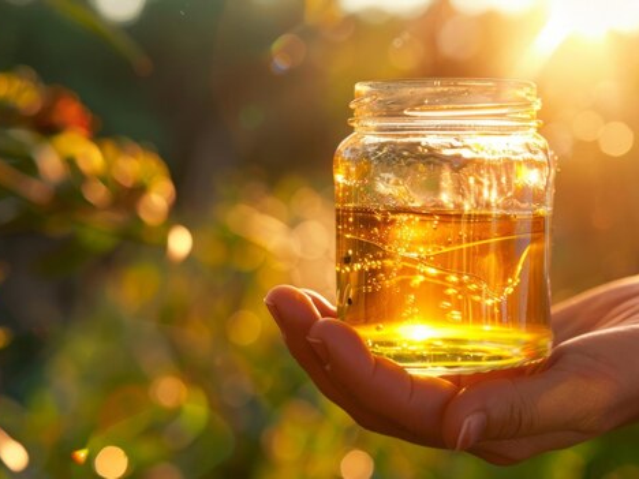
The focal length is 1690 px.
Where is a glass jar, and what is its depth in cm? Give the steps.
Pixel: (445, 224)
Endpoints: (437, 79), (453, 371)
Span in pixels = √((453 - 437)² + (371 - 79)²) = 292 px
True span ≈ 9.9 cm
Depth = focal length · true span / span in pixels = 1690 · 9.9 / 292 = 57.3 cm
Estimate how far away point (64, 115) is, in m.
0.615
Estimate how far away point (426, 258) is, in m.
0.560
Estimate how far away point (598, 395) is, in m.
0.533
